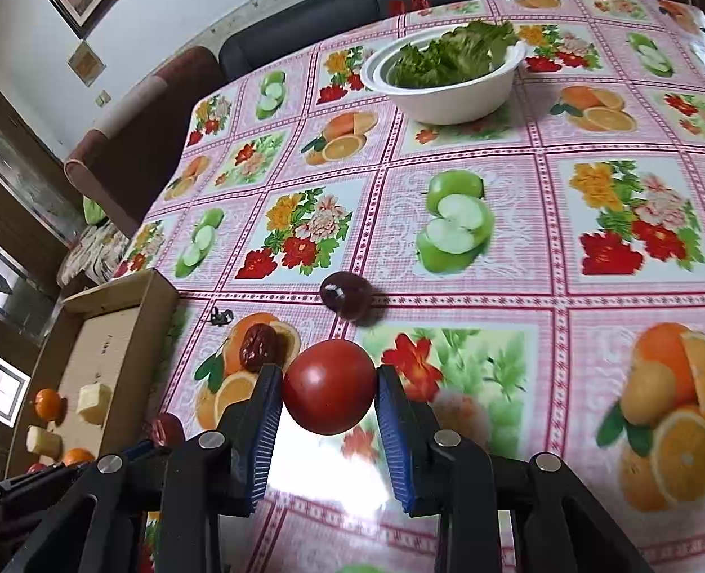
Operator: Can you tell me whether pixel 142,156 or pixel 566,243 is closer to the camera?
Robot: pixel 566,243
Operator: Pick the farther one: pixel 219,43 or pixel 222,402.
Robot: pixel 219,43
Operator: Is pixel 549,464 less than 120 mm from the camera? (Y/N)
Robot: Y.
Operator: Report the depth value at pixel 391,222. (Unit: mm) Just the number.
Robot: 230
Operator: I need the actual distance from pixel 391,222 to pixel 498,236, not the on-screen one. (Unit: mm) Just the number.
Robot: 73
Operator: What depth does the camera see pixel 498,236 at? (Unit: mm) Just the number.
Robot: 189
